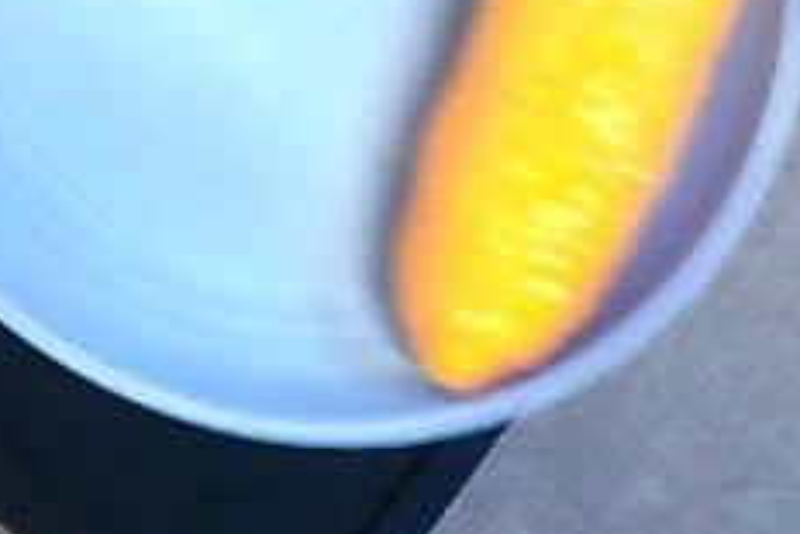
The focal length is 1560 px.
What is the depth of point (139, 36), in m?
0.337
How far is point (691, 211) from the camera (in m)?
0.337
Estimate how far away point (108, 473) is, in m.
0.336
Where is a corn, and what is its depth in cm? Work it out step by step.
Position in the image: (567, 108)
Opposite edges: (473, 20), (695, 115)
Apparent size = √((695 − 473)² + (115 − 20)²) = 241 px
Real size ≈ 5.2 cm
Distance from the camera = focal length × real size ÷ apparent size = 1560 × 5.2 ÷ 241 = 33.7 cm
